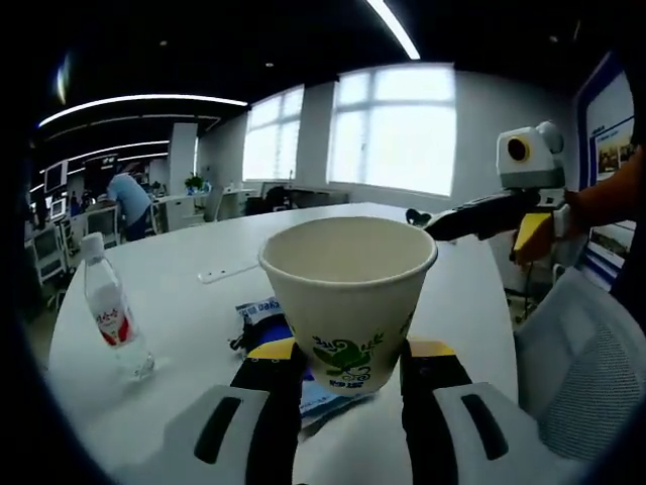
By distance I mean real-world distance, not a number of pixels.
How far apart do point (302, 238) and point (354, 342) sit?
0.057 meters

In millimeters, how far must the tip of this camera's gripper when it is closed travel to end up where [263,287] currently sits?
317

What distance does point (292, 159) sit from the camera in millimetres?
3285

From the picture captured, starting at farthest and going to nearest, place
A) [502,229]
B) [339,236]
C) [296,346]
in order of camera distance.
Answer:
[502,229], [339,236], [296,346]

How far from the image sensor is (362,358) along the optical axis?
0.259 ft

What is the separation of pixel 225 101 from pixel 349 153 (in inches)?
113.02

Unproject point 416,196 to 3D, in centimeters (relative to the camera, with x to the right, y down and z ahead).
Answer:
(83.4, -60.8, 233.8)

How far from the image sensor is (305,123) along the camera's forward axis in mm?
2933

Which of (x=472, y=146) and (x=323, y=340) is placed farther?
(x=472, y=146)

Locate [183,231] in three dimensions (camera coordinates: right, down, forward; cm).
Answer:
(-69.3, -7.3, 72.2)

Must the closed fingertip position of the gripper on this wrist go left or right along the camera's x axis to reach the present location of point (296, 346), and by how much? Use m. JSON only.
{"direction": "left", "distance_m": 0.021}

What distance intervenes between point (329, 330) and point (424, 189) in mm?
2506

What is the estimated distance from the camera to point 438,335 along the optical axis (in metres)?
0.293

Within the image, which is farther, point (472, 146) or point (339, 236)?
point (472, 146)

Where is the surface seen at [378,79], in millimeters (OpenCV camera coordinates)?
(448, -2282, 2185)

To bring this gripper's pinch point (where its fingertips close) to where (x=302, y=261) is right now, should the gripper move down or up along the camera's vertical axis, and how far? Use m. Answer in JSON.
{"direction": "up", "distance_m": 0.044}

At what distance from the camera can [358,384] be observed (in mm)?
89

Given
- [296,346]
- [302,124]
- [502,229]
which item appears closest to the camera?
[296,346]

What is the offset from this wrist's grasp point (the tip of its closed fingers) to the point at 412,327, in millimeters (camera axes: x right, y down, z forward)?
(111, 76, 190)

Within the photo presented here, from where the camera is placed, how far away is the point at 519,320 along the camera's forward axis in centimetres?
140.0

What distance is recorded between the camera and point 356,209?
1535 mm

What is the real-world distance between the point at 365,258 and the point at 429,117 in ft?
8.622

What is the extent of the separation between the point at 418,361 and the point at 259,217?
1.099 metres

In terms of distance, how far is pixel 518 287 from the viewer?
1.804m

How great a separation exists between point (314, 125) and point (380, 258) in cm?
336.0

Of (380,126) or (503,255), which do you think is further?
(380,126)

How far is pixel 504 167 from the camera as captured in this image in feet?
0.568
